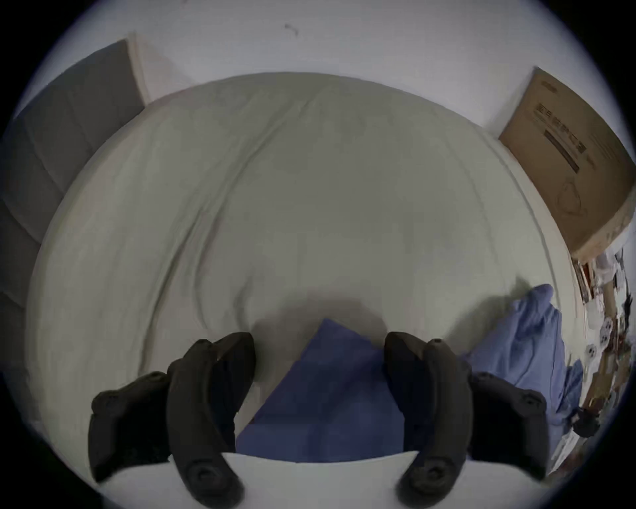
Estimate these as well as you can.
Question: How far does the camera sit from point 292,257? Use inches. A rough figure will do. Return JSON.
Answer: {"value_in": 4}

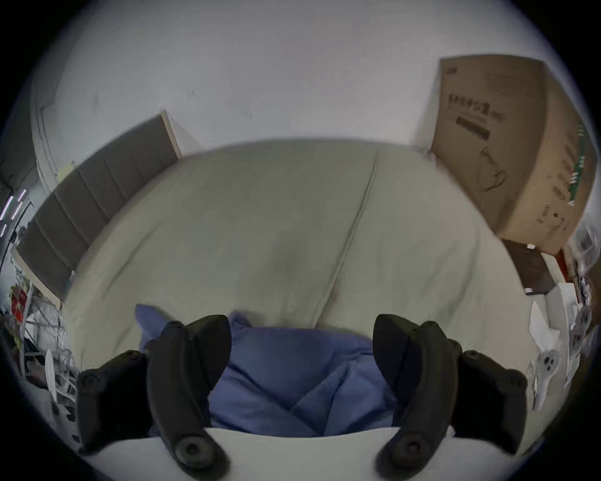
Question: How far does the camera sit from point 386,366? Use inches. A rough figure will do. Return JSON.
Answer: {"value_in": 3}

